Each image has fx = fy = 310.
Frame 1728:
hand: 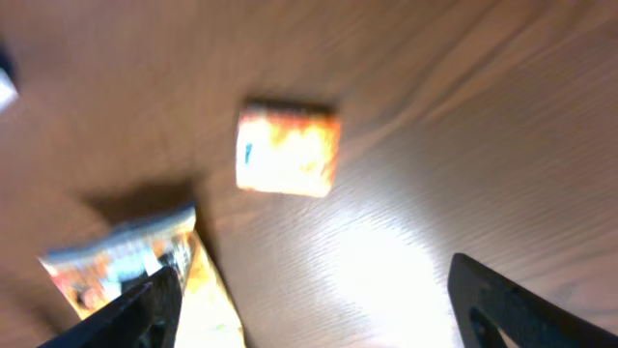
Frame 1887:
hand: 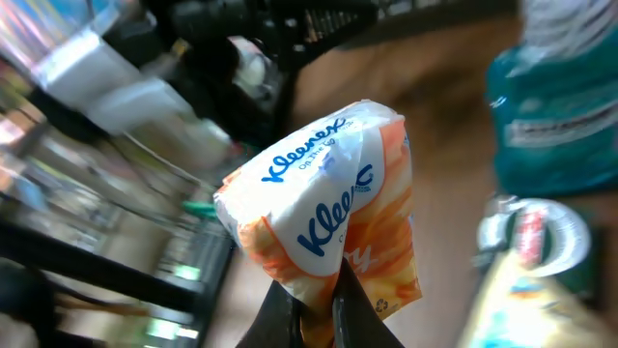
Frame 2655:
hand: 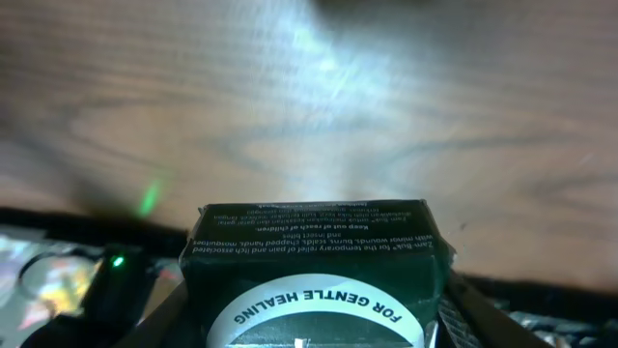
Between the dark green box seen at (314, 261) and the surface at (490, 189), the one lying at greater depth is the surface at (490, 189).
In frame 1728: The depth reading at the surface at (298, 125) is 230 mm.
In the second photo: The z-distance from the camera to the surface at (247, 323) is 320 mm.
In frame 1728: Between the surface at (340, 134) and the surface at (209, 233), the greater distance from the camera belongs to the surface at (209, 233).
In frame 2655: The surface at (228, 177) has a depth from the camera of 225 mm.
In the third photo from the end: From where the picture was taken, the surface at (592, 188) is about 232 mm away.
